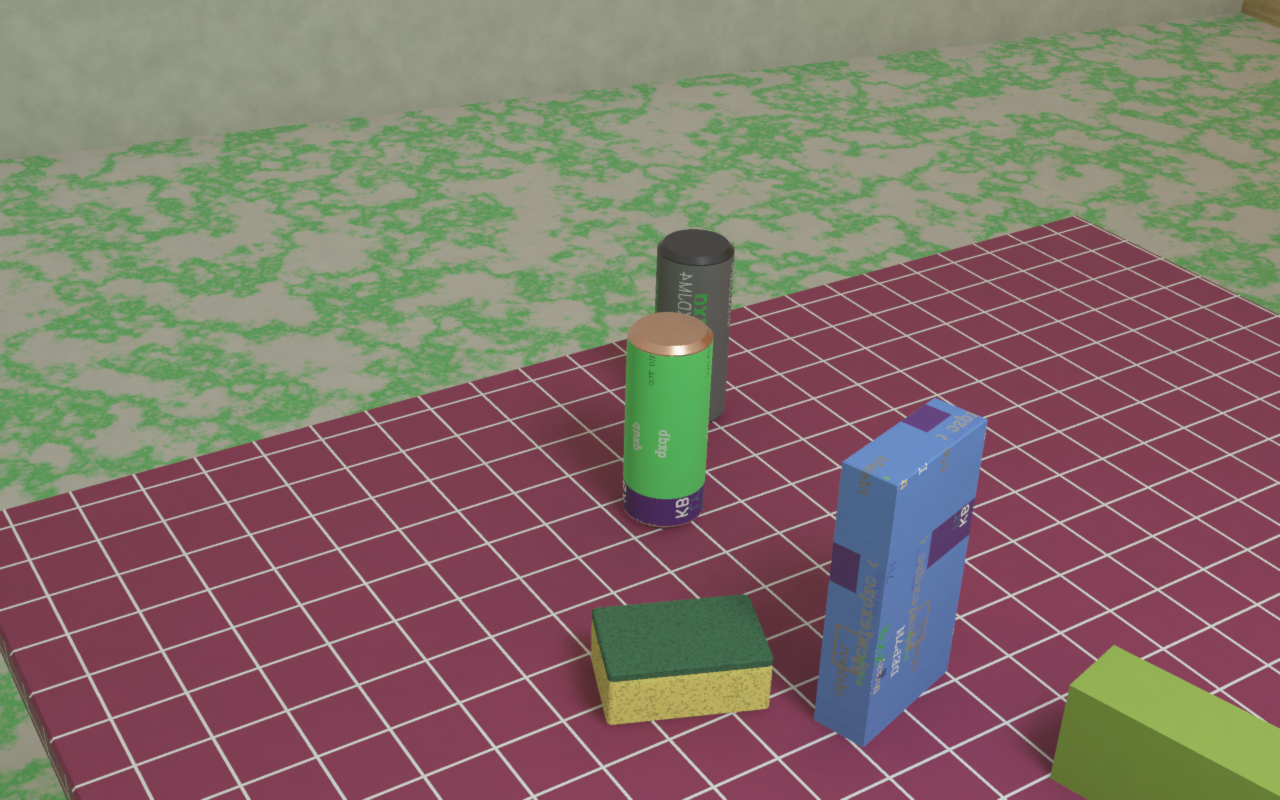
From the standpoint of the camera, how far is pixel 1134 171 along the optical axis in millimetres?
3278

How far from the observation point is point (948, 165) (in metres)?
3.277

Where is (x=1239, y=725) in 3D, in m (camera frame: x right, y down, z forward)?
(0.296, 0.161, 0.792)

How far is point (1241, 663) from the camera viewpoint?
3.062ft

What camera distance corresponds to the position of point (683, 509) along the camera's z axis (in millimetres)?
1025

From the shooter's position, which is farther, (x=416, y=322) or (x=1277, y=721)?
(x=416, y=322)

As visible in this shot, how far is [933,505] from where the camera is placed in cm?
81.8

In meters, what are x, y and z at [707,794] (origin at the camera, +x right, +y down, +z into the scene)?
(0.035, 0.204, 0.829)

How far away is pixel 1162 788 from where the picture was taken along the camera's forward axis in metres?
0.797

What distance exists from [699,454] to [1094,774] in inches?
12.38

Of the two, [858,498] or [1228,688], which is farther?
[1228,688]

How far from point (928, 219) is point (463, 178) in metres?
0.904

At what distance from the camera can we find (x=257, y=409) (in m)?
2.369

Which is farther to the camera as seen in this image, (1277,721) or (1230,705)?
(1277,721)

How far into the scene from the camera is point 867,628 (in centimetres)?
82.6

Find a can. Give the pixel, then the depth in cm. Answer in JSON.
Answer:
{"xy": [666, 419], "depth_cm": 98.7}

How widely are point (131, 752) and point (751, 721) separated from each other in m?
0.331

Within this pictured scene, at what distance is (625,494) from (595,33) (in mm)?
2658
